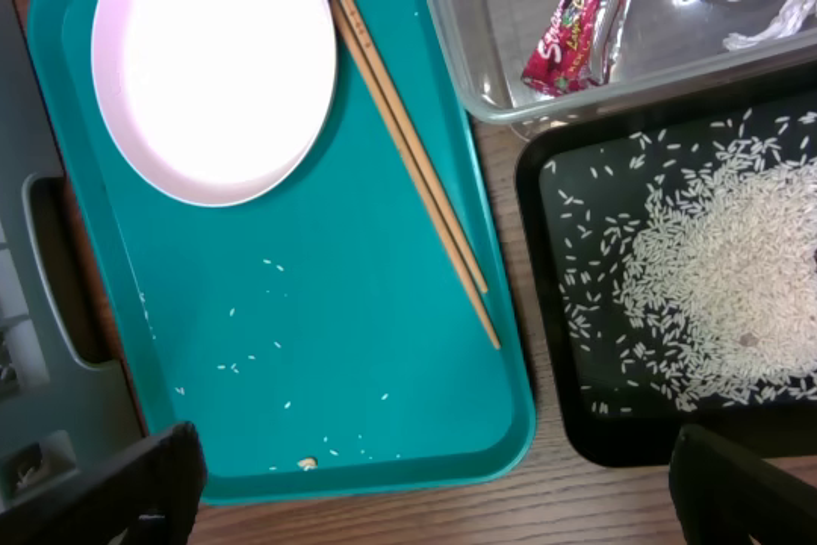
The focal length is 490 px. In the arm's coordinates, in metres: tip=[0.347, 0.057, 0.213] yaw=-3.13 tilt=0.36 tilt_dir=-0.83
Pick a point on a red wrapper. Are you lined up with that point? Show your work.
Red wrapper: pixel (569, 44)
Where the gripper would land: (521, 272)
Error right in the picture: about 0.022 m
Error up in the picture: about 0.127 m
Picture right, in the arm's axes = (cos(yaw), sin(yaw)) = (cos(-3.13), sin(-3.13)) = (-1.000, -0.012)
Picture up, in the arm's axes = (-sin(yaw), cos(yaw)) = (0.012, -1.000)
Move = error right * picture right + error up * picture up = 0.022 * (-1.000, -0.012) + 0.127 * (0.012, -1.000) = (-0.020, -0.127) m
Goal = tip + move = (0.347, 0.057) + (-0.020, -0.127) = (0.327, -0.070) m
Length of the move = sqrt((-0.020)^2 + (-0.127)^2) = 0.129 m
Lined up (within 0.02 m)? 0.129 >= 0.02, so no
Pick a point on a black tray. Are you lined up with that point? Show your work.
Black tray: pixel (551, 303)
Where the gripper would land: (521, 272)
Error right in the picture: about 0.019 m
Error up in the picture: about -0.018 m
Picture right, in the arm's axes = (cos(yaw), sin(yaw)) = (cos(-3.13), sin(-3.13)) = (-1.000, -0.012)
Picture up, in the arm's axes = (-sin(yaw), cos(yaw)) = (0.012, -1.000)
Move = error right * picture right + error up * picture up = 0.019 * (-1.000, -0.012) + (-0.018) * (0.012, -1.000) = (-0.019, 0.018) m
Goal = tip + move = (0.347, 0.057) + (-0.019, 0.018) = (0.328, 0.075) m
Length of the move = sqrt((-0.019)^2 + 0.018^2) = 0.026 m
Lined up (within 0.02 m)? 0.026 >= 0.02, so no
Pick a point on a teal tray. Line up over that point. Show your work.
Teal tray: pixel (347, 348)
Where the gripper would land: (521, 272)
Error right in the picture: about -0.118 m
Error up in the picture: about -0.060 m
Picture right, in the arm's axes = (cos(yaw), sin(yaw)) = (cos(-3.13), sin(-3.13)) = (-1.000, -0.012)
Picture up, in the arm's axes = (-sin(yaw), cos(yaw)) = (0.012, -1.000)
Move = error right * picture right + error up * picture up = -0.118 * (-1.000, -0.012) + (-0.060) * (0.012, -1.000) = (0.117, 0.061) m
Goal = tip + move = (0.347, 0.057) + (0.117, 0.061) = (0.464, 0.118) m
Length of the move = sqrt(0.117^2 + 0.061^2) = 0.132 m
Lined up to begin with (within 0.02 m)? 0.132 >= 0.02, so no
